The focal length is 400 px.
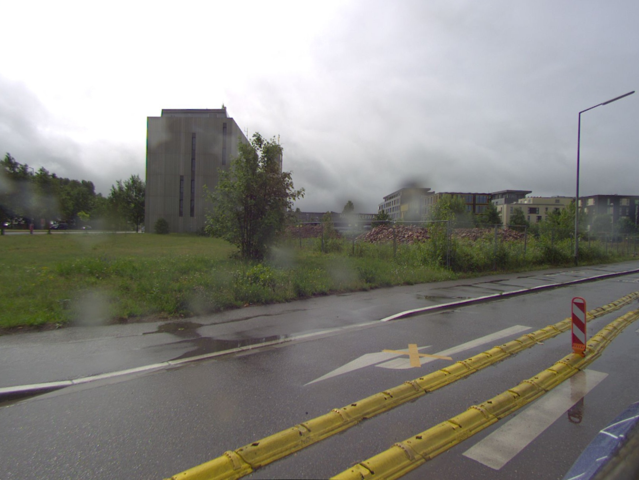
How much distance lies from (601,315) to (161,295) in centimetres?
870

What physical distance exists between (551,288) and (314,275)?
7670 mm

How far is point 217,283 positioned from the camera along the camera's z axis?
840 centimetres

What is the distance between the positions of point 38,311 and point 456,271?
12.8 meters

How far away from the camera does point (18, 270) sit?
38.5 ft

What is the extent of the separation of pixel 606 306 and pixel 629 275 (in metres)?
13.2

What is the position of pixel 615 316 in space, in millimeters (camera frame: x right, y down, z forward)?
(5866, 1458, 8294)

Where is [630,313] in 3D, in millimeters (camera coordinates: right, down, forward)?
(5780, 1324, 7817)

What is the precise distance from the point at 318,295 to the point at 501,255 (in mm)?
11233

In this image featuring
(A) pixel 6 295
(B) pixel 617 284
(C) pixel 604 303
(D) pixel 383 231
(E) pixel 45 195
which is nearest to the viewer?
(A) pixel 6 295

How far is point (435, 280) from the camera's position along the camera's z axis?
12836 mm

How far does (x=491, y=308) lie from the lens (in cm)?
888

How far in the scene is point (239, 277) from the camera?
29.1 ft

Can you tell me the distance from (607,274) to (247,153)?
16.2 metres

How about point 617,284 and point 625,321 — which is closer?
point 625,321

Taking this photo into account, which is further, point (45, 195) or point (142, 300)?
point (45, 195)

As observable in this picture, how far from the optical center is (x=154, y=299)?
720 cm

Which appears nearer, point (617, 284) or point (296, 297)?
point (296, 297)

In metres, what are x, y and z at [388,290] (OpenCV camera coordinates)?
(1.76, 1.25, 10.40)

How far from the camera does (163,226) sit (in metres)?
74.6

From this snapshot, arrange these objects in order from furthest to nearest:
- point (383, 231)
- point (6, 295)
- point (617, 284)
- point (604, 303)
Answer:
1. point (383, 231)
2. point (617, 284)
3. point (604, 303)
4. point (6, 295)

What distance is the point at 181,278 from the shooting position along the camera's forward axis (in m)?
10.2

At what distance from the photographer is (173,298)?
7.24 m
